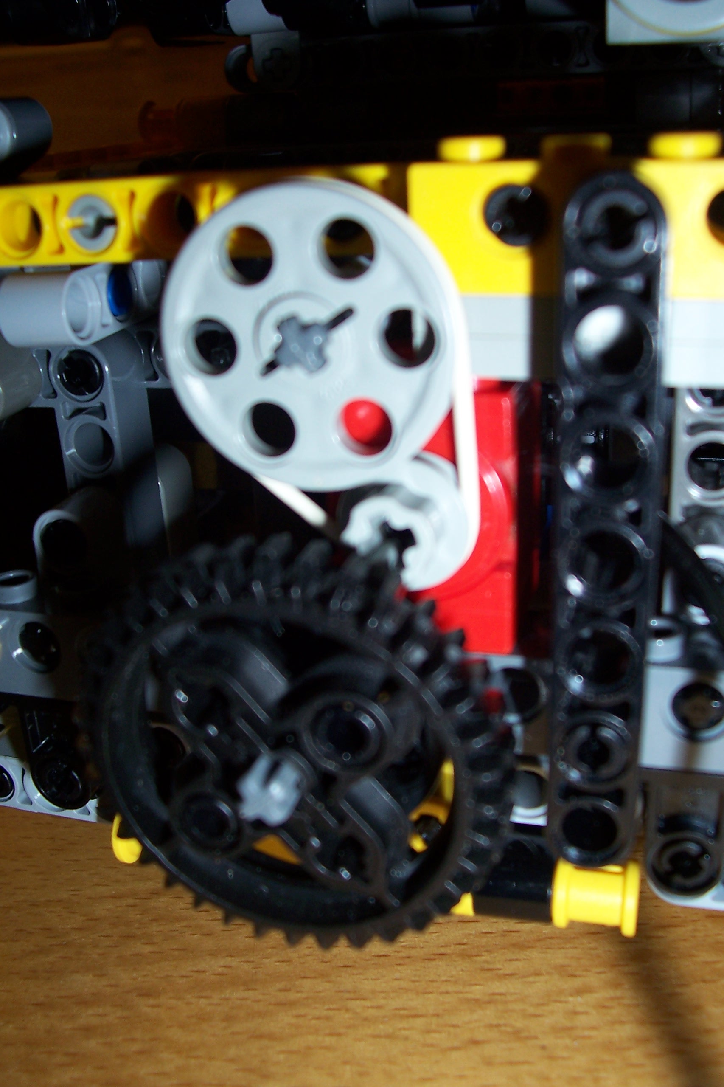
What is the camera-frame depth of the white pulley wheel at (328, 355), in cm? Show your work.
Edges: (311, 180), (311, 491)
Actual size parallel to the image plane ≈ 2.5 cm
Size in the image = 491 - 180 = 311 px
Focal length ≈ 1020 px
Distance from the camera = focal length * actual size / size in the image = 1020 * 2.5 / 311 = 8.2 cm
